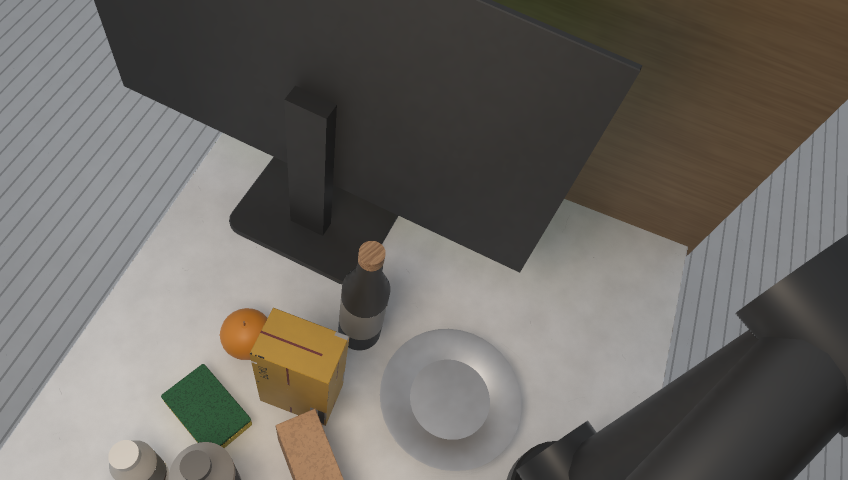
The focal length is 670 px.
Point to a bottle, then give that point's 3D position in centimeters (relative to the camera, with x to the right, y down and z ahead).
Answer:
(136, 462), at (-30.3, 23.5, 70.5)

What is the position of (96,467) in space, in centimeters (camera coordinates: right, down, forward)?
(-39.6, 27.5, 80.7)

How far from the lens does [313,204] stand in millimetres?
934

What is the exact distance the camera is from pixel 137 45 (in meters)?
0.859

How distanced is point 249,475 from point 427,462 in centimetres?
22.2

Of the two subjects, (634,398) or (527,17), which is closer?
(527,17)

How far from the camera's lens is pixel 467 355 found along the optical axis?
0.939 m

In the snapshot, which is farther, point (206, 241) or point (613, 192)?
point (613, 192)

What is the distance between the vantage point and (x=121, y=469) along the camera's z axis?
696mm

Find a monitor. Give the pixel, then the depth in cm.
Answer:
(380, 114), 76.1 cm

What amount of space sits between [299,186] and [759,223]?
1.637 metres

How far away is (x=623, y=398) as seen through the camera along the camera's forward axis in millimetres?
950

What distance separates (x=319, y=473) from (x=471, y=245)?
344 mm

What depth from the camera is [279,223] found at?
99.7 centimetres

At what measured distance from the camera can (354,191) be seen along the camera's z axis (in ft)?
2.997

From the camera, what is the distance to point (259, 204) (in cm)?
100.8

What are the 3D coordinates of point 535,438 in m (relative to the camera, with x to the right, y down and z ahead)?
(0.151, 0.268, 0.903)

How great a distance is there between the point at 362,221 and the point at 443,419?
320mm

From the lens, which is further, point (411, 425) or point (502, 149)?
point (411, 425)
